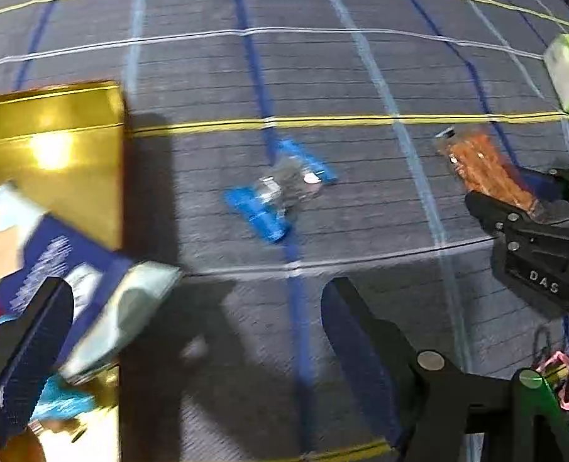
**Find the distance between the spot at <464, 156> and the spot at <168, 443>.
Options: 14.4 cm | 26.6 cm | 49.2 cm**
26.6 cm

**The spot at <162, 156> — depth?
Options: 16.6 cm | 24.6 cm | 11.2 cm**
24.6 cm

**how far away is the spot at <464, 156> from the camera in this shot
Options: 26.5 cm | 47.6 cm**
26.5 cm

**How far away from the viewer does the spot at <327, 386> sit?
Options: 13.8 cm | 19.9 cm**
19.9 cm

**Is the spot at <44, 334> further back in the scene than the spot at <82, 442>?
Options: Yes | No**
No

**Is the camera closer to the spot at <435, 246> than to the spot at <168, 443>?
Options: Yes | No**
No

